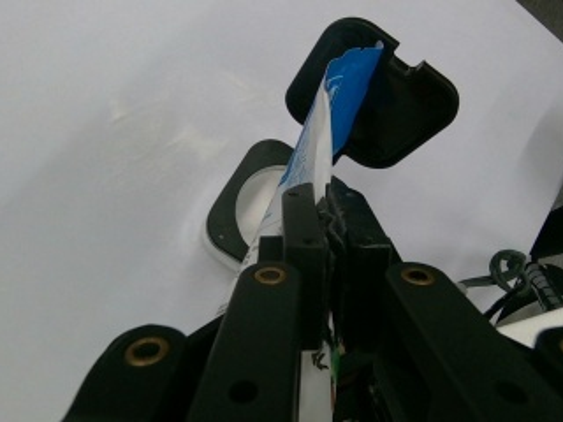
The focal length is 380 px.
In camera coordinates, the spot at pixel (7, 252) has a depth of 25.3 centimetres.
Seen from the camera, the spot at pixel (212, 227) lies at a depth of 20.9 centimetres.
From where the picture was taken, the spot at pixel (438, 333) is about 5.8 centimetres away.
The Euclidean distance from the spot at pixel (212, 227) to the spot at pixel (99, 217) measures 11.1 centimetres.
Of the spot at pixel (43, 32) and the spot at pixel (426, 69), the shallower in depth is the spot at pixel (426, 69).
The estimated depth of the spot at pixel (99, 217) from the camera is 27.1 centimetres.
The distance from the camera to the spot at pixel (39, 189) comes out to 26.4 centimetres.
